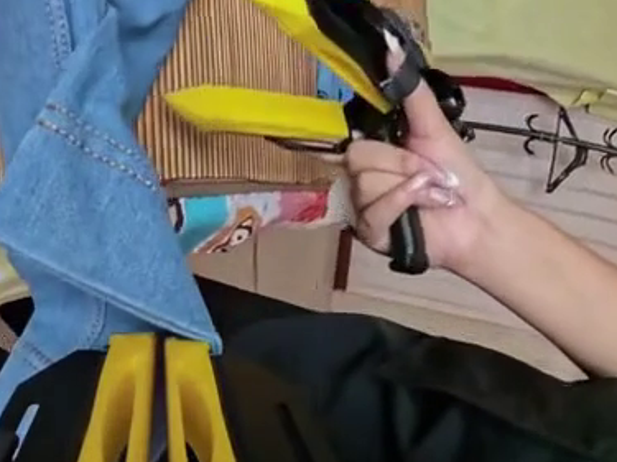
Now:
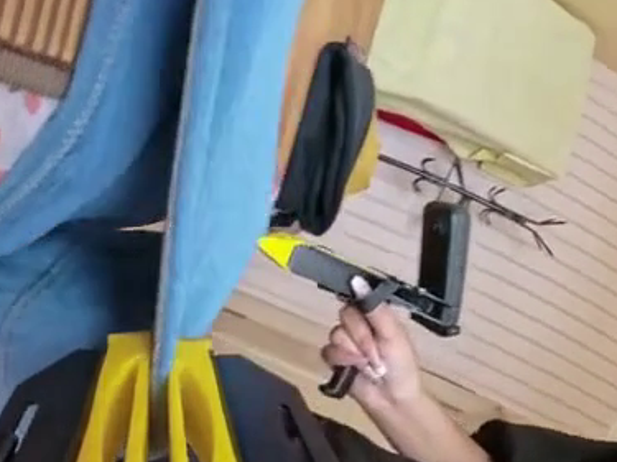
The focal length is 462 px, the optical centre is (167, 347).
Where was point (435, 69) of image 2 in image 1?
[508, 19]
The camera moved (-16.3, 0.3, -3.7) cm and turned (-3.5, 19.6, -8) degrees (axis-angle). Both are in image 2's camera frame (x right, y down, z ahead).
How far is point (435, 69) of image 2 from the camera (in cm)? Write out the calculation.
In image 1: (508, 19)
Lens distortion: too large to triangulate
Estimated depth ~ 190.8 cm
